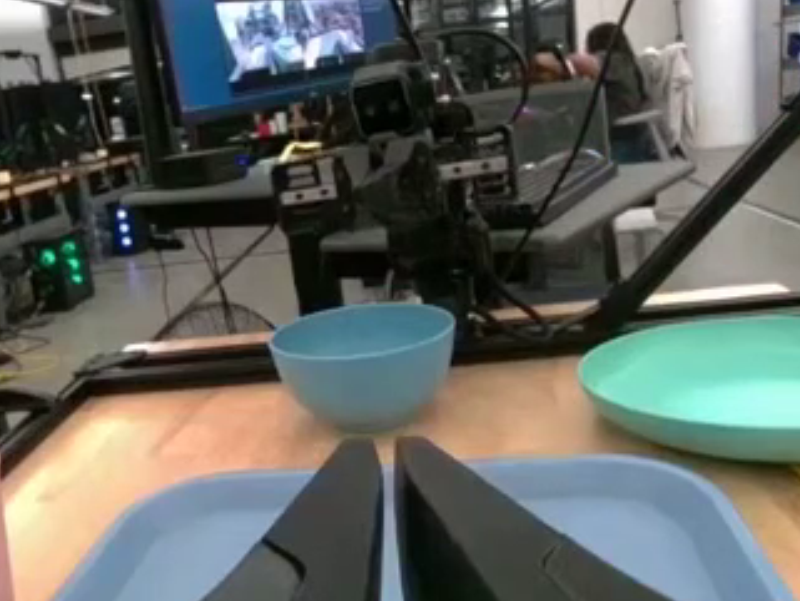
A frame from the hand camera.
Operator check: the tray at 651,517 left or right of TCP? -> right
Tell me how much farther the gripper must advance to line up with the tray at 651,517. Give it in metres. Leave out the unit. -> 0.31
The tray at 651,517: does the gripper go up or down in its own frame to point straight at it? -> down
